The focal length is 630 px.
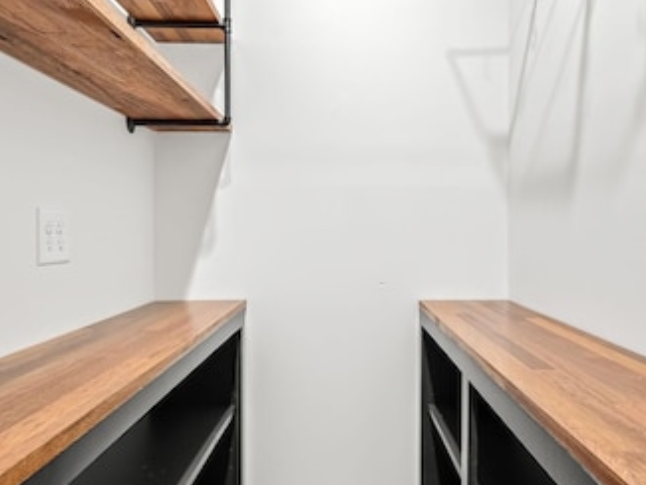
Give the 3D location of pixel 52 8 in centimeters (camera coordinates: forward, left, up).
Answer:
(93, 39, 34)

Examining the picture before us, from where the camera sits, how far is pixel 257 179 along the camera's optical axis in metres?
2.02

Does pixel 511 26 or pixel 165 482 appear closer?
pixel 165 482

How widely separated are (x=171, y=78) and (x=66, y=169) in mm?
332

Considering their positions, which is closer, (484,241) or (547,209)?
(547,209)

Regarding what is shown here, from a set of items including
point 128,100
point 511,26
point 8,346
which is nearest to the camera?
point 8,346

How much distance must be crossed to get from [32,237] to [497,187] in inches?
53.6

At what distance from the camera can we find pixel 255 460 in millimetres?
2048

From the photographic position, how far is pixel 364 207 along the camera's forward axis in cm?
201

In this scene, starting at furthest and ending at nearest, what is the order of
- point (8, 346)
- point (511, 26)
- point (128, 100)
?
point (511, 26) > point (128, 100) > point (8, 346)

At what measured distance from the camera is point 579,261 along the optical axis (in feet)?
4.62

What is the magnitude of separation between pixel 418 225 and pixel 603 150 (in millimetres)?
801

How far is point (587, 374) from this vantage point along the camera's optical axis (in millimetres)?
931

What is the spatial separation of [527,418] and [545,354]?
0.30m

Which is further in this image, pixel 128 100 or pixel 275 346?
pixel 275 346

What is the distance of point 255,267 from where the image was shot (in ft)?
6.65

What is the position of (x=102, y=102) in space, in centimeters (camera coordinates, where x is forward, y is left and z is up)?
(163, 56, 36)

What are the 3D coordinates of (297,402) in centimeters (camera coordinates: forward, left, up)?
(205, 8, -52)

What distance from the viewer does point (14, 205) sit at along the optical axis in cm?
121

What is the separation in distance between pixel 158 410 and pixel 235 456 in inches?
11.5

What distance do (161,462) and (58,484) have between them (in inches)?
32.3

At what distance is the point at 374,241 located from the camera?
201cm

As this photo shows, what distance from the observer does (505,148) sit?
6.56ft
